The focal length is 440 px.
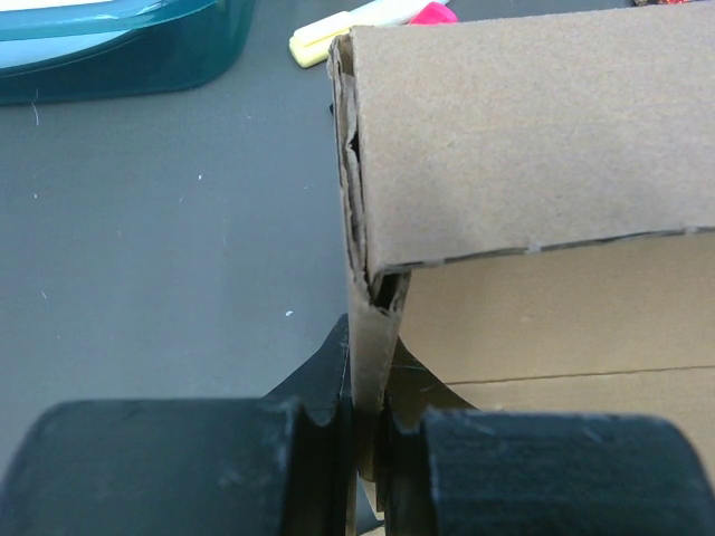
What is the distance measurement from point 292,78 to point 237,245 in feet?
0.406

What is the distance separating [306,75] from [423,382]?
0.262 m

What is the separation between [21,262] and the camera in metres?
0.258

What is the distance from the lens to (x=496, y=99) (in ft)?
0.257

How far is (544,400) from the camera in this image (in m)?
0.213

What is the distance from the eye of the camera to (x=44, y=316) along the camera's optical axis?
0.246 m

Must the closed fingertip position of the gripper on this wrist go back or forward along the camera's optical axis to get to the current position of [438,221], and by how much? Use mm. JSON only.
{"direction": "back", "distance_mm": 84}

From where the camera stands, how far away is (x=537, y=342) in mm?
177

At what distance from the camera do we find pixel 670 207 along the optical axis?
6.4cm

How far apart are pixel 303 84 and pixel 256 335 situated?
0.170 meters

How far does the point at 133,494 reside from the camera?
3.0 centimetres

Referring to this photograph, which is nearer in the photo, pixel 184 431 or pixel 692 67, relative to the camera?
pixel 184 431

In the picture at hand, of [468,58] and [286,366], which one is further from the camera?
[286,366]

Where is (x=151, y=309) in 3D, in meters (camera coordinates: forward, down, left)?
(0.245, 0.023, 0.119)

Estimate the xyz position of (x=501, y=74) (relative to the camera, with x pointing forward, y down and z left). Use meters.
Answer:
(0.082, -0.037, -0.026)

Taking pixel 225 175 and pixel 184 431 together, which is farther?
pixel 225 175

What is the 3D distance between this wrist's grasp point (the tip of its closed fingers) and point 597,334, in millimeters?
97

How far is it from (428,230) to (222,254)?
210 mm

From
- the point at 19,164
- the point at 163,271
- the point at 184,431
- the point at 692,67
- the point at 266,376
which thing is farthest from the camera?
the point at 19,164

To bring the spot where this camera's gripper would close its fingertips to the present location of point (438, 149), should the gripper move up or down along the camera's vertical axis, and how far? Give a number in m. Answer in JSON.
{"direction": "up", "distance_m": 0.039}

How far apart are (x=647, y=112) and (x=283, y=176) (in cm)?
22.0

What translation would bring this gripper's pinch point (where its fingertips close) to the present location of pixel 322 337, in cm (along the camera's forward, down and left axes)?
(8.7, 1.8, 2.3)

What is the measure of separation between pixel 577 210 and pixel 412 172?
1.01 inches

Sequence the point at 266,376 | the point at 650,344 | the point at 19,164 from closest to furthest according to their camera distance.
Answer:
the point at 650,344, the point at 266,376, the point at 19,164

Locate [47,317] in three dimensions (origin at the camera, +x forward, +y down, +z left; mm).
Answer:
(246, 28, 180)

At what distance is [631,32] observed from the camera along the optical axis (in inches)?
3.41

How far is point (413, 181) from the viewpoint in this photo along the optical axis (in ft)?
0.229
